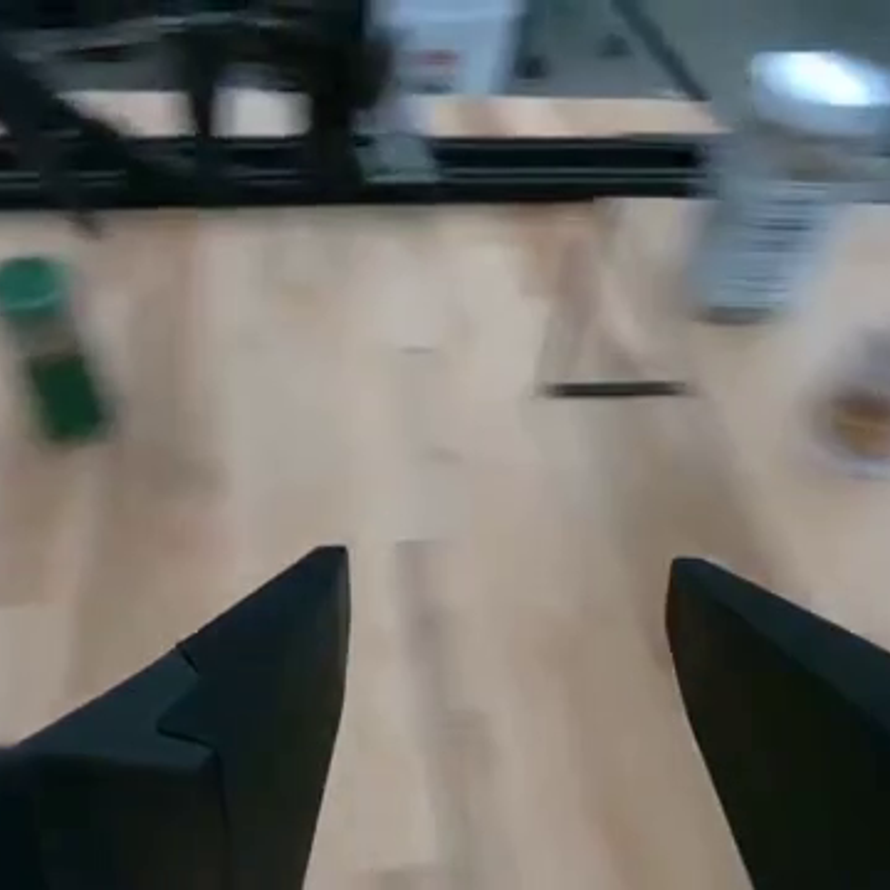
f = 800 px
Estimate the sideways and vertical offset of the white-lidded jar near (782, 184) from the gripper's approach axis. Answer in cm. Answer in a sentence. The alignment correction needed for the white-lidded jar near (782, 184) in the gripper's frame is 12.6 cm right and 4.4 cm up.
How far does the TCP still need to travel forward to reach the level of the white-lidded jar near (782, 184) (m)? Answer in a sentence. The along-axis distance from the fingertips to the white-lidded jar near (782, 184) works out to 0.240 m.
